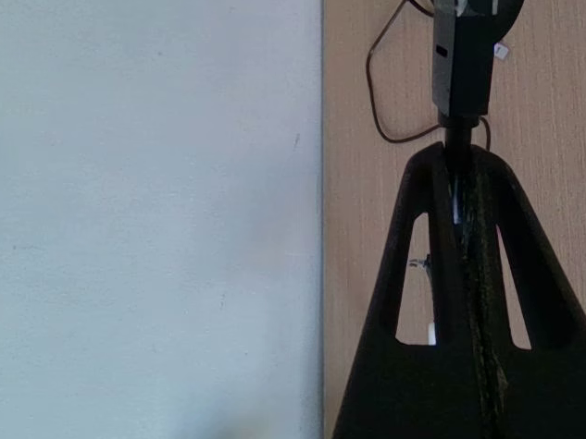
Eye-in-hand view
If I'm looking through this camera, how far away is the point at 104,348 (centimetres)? 49.8
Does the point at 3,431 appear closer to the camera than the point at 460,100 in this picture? no
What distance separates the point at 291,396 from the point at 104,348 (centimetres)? 19.4
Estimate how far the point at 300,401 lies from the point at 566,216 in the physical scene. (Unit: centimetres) 32.3
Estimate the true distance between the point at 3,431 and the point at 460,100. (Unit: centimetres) 44.0
